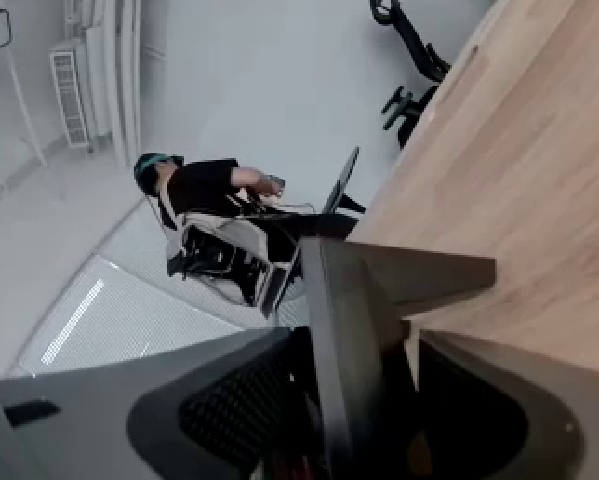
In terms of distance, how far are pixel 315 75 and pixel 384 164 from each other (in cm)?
87.6

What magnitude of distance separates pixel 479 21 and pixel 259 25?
1506 mm

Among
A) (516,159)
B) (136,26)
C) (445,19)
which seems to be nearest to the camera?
(516,159)

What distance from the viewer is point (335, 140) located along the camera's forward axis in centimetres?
211.9

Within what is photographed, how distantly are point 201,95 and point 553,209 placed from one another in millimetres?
2682

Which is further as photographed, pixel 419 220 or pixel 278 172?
pixel 278 172

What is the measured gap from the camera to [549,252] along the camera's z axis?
0.098 metres

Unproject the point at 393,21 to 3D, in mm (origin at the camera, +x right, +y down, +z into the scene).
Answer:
(482, -1192, 1199)

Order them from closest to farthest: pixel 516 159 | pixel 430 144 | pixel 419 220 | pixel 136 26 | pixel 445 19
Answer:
pixel 516 159
pixel 419 220
pixel 430 144
pixel 445 19
pixel 136 26

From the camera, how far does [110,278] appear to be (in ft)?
7.055

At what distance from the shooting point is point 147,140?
9.351 ft

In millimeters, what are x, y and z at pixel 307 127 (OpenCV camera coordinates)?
(50, -888, 2123)

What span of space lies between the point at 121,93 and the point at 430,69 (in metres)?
2.439

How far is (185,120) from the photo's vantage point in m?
2.515

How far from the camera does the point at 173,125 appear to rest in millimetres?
2613

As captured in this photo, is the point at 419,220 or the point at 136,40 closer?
the point at 419,220

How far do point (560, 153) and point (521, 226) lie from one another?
44 millimetres

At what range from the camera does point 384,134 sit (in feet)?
6.362

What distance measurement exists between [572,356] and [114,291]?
259.1 cm

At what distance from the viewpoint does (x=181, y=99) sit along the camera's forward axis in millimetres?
2363

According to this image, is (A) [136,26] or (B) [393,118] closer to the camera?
(B) [393,118]

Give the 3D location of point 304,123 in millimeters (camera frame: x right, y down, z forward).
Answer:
(19, -914, 2112)

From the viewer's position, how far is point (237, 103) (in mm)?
2191
